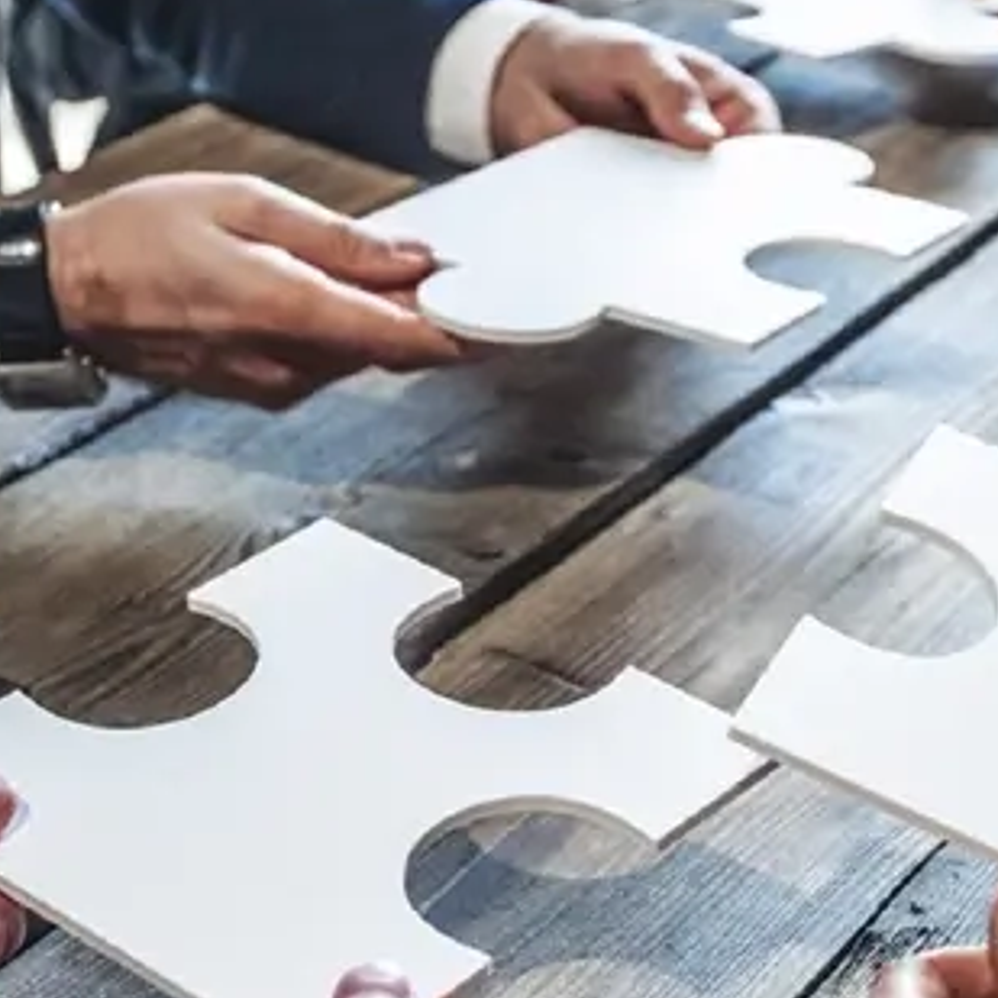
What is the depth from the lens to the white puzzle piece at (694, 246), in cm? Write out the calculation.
Opposite edges: (363, 223), (965, 219)
Actual size across the view ≈ 31.4 cm
Size in pixels = sqrt((965 - 363)^2 + (223 - 219)^2) = 602 px
Focal length ≈ 2230 px
Distance from the camera = focal length * actual size / size in pixels = 2230 * 31.4 / 602 = 116.3 cm
